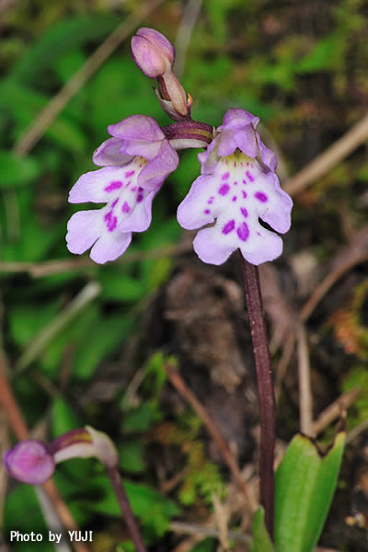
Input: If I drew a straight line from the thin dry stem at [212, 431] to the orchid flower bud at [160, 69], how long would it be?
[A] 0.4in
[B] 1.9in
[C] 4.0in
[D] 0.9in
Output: B
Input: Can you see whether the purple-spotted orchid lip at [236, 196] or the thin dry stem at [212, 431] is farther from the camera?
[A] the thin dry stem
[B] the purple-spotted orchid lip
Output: A
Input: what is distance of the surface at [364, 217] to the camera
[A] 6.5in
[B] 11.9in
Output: A
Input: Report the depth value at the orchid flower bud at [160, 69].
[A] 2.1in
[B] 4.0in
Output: B
